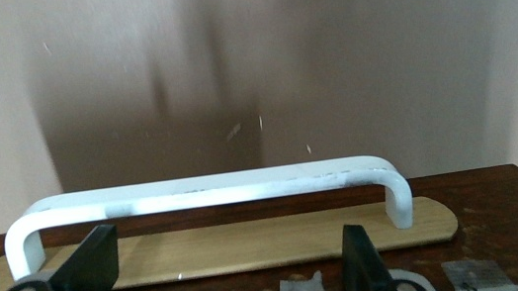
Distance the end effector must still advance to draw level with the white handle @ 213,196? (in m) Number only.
0.013

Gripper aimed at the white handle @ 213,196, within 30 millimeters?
yes

